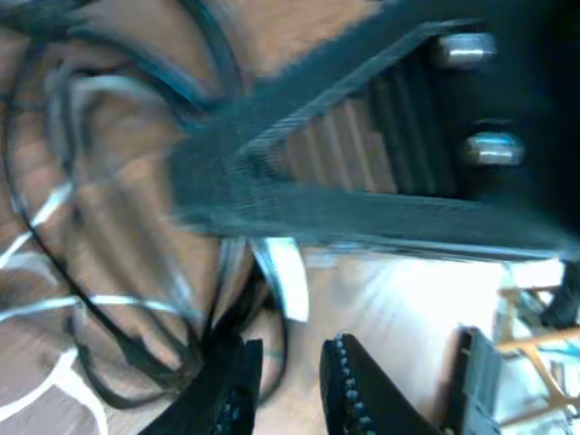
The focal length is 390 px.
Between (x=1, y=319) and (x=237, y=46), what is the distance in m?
0.349

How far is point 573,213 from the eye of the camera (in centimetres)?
7.4

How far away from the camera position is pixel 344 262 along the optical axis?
418mm

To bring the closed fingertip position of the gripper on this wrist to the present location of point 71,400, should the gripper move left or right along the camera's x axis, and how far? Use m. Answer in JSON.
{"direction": "left", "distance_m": 0.126}

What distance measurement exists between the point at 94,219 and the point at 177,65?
178mm

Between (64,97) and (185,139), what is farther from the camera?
(64,97)

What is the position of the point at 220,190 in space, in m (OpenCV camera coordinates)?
(-0.012, -0.005, 0.069)

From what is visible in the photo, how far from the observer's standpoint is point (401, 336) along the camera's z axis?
434 millimetres

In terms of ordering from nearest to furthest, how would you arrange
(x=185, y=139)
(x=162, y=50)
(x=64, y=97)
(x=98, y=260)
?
(x=185, y=139)
(x=98, y=260)
(x=64, y=97)
(x=162, y=50)

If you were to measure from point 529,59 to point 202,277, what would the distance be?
27.1 cm

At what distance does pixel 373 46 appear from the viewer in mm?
74

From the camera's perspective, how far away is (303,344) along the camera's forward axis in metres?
0.346

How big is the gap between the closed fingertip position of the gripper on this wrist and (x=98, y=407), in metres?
0.195

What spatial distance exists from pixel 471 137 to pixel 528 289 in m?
2.086

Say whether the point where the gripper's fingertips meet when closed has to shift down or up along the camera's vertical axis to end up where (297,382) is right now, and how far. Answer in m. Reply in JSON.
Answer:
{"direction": "down", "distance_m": 0.104}

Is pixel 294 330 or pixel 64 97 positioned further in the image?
pixel 294 330

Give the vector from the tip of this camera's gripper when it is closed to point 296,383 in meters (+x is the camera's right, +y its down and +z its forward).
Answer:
(0.006, 0.105, 0.231)

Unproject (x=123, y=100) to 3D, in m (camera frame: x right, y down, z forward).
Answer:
(-0.136, -0.096, 0.321)

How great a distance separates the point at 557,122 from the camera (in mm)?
75

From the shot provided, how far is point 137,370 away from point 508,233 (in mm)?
247

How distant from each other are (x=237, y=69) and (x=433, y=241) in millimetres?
397

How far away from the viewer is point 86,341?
24.2 cm

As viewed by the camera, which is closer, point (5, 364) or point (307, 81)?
point (307, 81)

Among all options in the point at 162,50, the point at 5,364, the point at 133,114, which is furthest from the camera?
the point at 162,50

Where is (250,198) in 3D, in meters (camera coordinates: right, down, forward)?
(-0.007, -0.003, 0.069)

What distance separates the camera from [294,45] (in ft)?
1.683

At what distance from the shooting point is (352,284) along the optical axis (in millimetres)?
414
